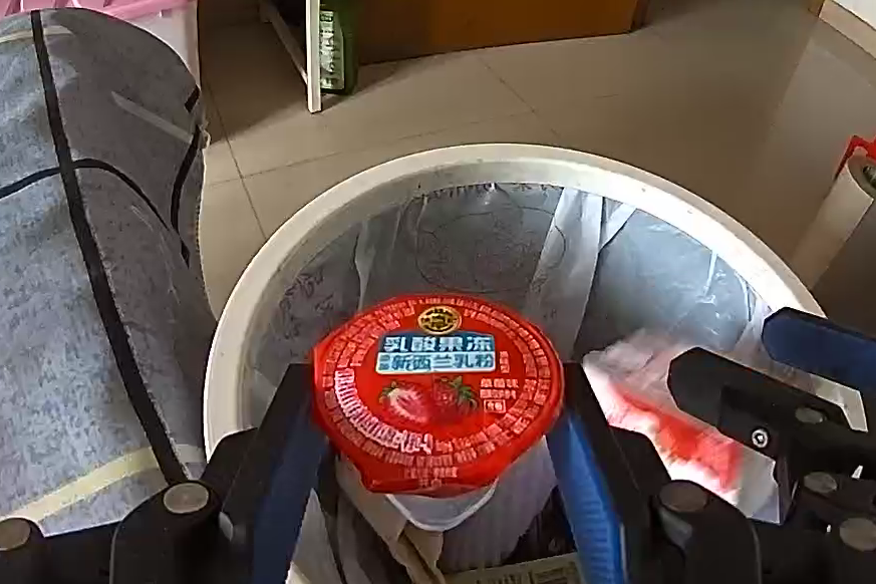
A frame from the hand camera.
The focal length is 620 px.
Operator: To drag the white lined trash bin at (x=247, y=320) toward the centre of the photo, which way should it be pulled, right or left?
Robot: right
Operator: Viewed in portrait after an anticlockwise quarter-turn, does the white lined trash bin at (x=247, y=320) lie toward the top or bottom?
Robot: bottom
